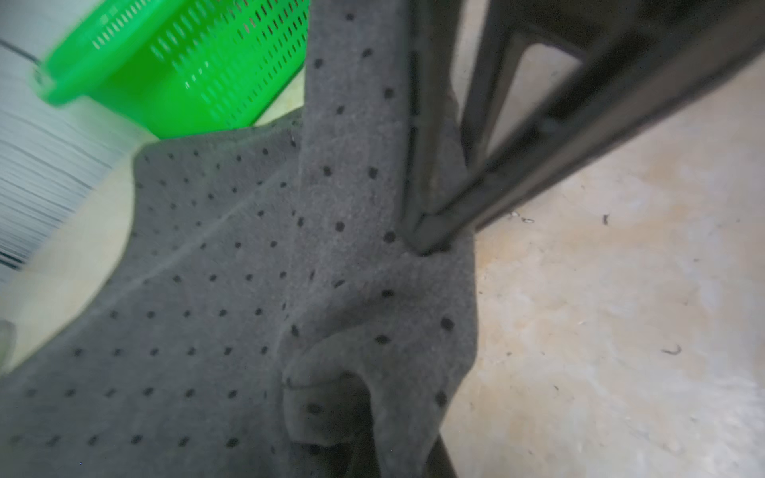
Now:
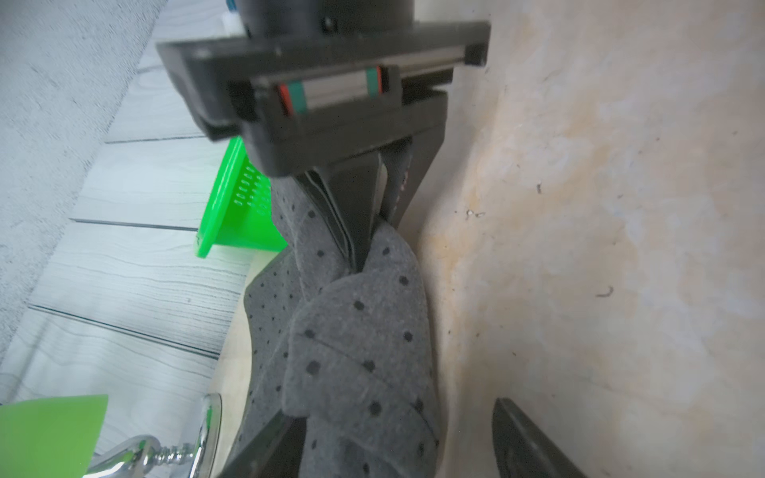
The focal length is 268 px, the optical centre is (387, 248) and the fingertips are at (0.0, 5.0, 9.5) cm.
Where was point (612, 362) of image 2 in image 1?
[673, 424]
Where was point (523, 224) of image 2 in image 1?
[582, 249]
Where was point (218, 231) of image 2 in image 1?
[104, 79]
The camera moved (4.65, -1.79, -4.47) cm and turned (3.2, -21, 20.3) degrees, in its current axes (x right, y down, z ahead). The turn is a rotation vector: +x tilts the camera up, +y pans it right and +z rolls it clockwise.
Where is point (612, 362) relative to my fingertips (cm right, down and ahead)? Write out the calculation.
In image 1: (673, 424)
Lens distortion: small
Without the rotation = (673, 424) rotated by (-3.2, 21, -20.3) degrees = (1208, 375)
Shift in x = 1208 - 612 = 596 px
Pixels from centre = 1208 - 387 = 821 px
Depth = (focal length × move right - pixels from centre × move ahead) / shift = (268 × 4.65 - 821 × (-4.47)) / 596 = (1246.2 - (-3669.87)) / 596 = 4916.07 / 596 = 8.2 cm
Right of the camera ≈ 6.8 cm
Down from the camera ≈ 3.3 cm
Offset = (right, down, depth) - fingertips = (6.8, 3.3, 8.2) - (0.0, 5.0, 9.5) = (6.8, -1.7, -1.3) cm
Between the fingers? no
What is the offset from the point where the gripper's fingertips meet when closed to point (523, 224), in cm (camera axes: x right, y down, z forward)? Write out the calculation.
In image 1: (582, 249)
Lens distortion: small
Without the rotation = (582, 249) rotated by (-3.2, 21, -20.3) degrees = (777, 146)
Shift in x = 777 - 523 = 254 px
Pixels from centre = 777 - 387 = 390 px
Depth = (focal length × move right - pixels from centre × move ahead) / shift = (268 × 4.65 - 390 × (-4.47)) / 254 = (1246.2 - (-1743.3)) / 254 = 2989.5 / 254 = 11.8 cm
Right of the camera = (x - centre x) × depth / focal length = (523 - 387) × 11.8 / 268 = 6.0 cm
Down from the camera = (y - centre y) × depth / focal length = (224 - 248) × 11.8 / 268 = -1.1 cm
Offset = (right, down, depth) - fingertips = (6.0, -1.1, 11.8) - (0.0, 5.0, 9.5) = (6.0, -6.1, 2.3) cm
Between the fingers? no
